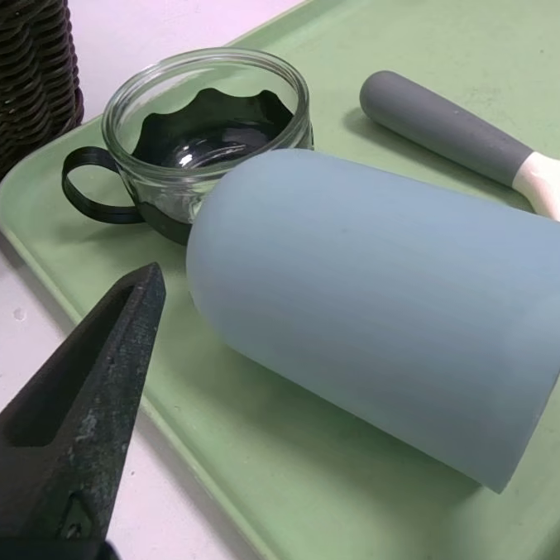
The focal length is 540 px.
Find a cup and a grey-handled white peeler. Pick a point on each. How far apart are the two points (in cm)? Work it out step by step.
Cup: at (211, 108), depth ≈ 22.3 cm
Grey-handled white peeler: at (403, 104), depth ≈ 23.4 cm
Gap across the image ≈ 8.2 cm
Depth gap = 23.4 - 22.3 = 1.1 cm
Distance = sqrt(gap across the image^2 + depth gap^2) = sqrt(8.2^2 + 1.1^2) = 8.3 cm
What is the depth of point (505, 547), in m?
0.152
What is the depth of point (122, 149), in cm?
19.0
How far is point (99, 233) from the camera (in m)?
0.233
